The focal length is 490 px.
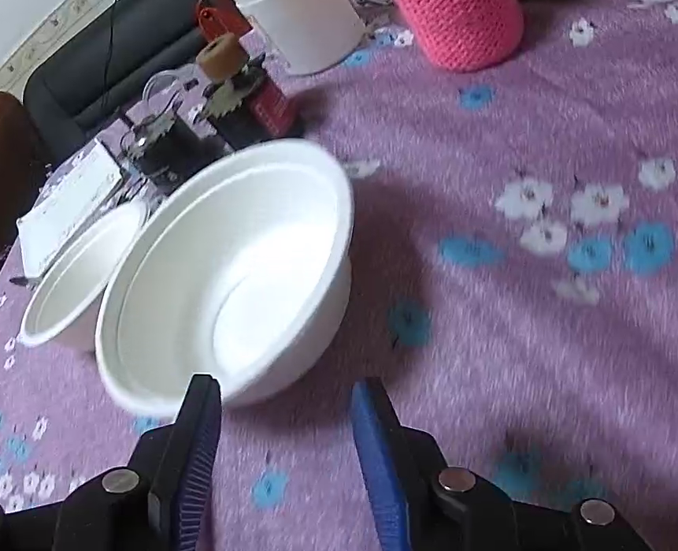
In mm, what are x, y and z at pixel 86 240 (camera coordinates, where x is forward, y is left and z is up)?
(342, 196, 27)

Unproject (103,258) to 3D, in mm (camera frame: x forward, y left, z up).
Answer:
(340, 179, 13)

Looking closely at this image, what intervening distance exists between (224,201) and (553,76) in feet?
0.666

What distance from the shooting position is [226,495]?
0.197 meters

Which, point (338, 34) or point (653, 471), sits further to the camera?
point (338, 34)

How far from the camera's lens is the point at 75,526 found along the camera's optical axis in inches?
2.34

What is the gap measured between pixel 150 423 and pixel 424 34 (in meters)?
0.285

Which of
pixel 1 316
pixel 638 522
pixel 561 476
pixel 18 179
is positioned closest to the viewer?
pixel 638 522

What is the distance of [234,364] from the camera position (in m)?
0.240

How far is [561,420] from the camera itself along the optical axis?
15.1 centimetres

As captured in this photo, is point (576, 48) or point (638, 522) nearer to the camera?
point (638, 522)

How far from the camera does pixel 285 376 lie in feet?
0.603

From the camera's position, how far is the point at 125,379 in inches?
8.07

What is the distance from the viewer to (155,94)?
36.5cm

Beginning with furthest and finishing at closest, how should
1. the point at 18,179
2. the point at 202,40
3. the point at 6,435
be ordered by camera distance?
the point at 18,179
the point at 202,40
the point at 6,435

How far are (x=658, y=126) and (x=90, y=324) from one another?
1.081 ft

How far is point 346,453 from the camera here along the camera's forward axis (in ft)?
0.605

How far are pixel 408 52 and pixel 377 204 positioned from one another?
0.511 feet

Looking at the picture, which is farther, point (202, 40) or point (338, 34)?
point (202, 40)

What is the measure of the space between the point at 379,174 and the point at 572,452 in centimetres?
18.2

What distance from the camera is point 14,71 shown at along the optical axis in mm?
1449

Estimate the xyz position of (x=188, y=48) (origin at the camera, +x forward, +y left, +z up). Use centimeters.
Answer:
(124.3, 41.9, 65.6)

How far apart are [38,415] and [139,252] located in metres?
0.172
